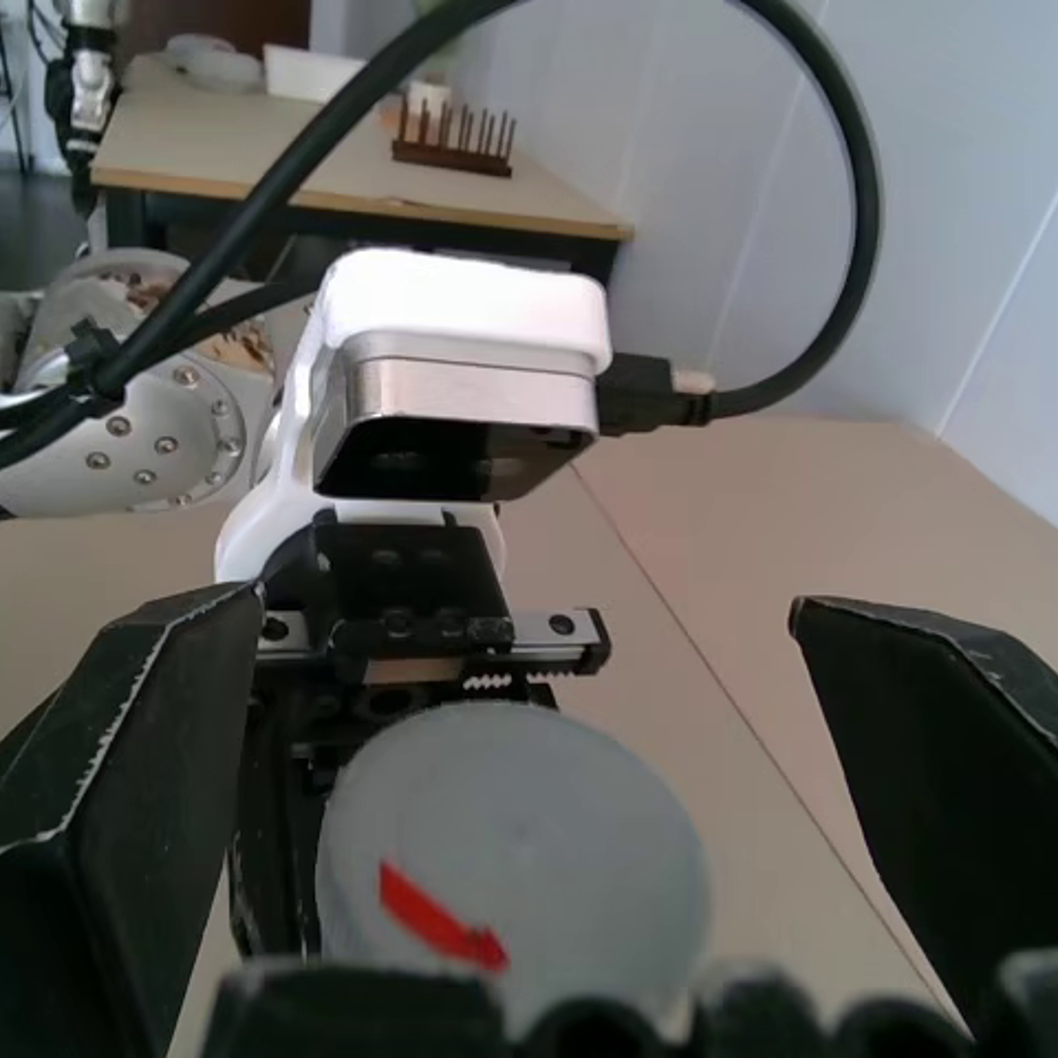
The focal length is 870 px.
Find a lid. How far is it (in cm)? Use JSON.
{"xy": [510, 871], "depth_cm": 10.5}
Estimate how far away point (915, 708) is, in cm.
7.9
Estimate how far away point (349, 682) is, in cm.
15.6
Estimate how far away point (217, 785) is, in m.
0.084
